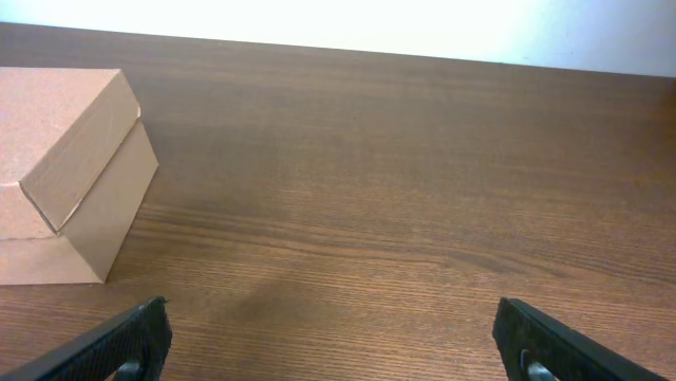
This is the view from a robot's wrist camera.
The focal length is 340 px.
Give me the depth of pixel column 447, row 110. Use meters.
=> Approximately 0.454 meters.
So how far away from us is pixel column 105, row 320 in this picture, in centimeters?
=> Approximately 22.9 centimeters.
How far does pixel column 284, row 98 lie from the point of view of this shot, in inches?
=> Approximately 17.8 inches.
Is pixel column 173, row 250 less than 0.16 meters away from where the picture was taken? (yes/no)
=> No.
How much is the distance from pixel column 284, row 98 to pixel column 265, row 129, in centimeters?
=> Approximately 7.4 centimeters.
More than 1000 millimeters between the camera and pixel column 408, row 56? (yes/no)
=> No.
